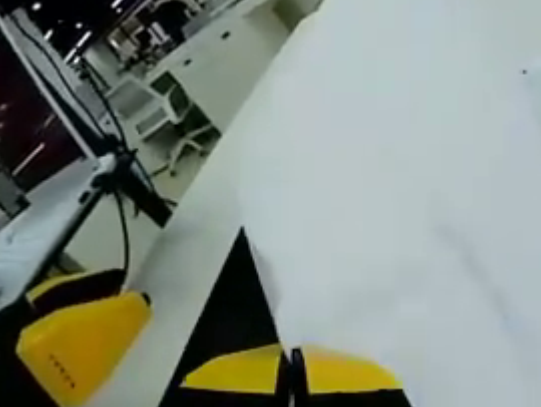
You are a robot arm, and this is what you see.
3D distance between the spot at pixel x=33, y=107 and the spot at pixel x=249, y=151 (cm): 29.6
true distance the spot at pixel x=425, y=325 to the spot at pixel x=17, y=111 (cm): 52.5
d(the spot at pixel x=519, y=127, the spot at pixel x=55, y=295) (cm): 29.7
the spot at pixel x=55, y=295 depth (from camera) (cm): 16.7
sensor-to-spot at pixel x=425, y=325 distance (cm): 20.7
